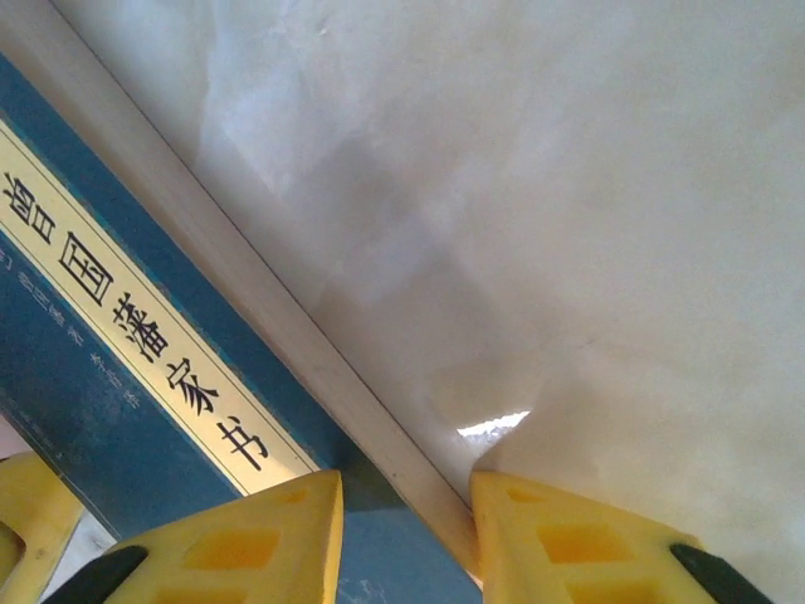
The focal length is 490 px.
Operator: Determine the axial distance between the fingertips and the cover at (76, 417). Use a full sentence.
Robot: The approach-axis offset between the TCP and the cover at (76, 417) is 3.4 cm.
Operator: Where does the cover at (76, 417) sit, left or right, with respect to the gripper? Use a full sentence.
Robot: Relative to my fingers, the cover at (76, 417) is on my left.
